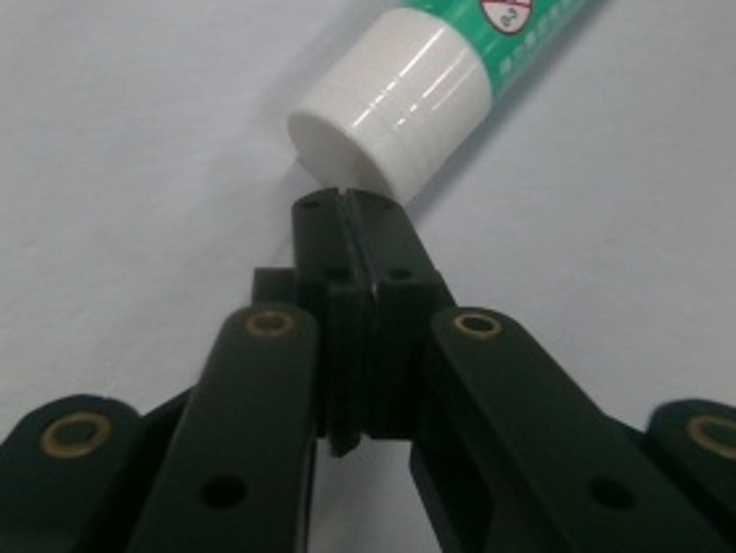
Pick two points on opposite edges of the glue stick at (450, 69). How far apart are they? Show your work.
Actual span ~ 2.5 cm
Edges: (387, 12), (492, 106)
Span in pixels = sqrt((492 - 387)**2 + (106 - 12)**2) = 141 px
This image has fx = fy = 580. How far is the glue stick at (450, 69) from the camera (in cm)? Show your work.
Distance = focal length * actual span / span in pixels = 580 * 2.5 / 141 = 10.3 cm
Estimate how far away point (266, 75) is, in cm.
11.6
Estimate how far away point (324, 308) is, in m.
0.08
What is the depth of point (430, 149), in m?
0.09
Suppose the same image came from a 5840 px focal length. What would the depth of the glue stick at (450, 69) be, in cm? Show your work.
Distance = focal length * actual span / span in pixels = 5840 * 2.5 / 141 = 103.5 cm
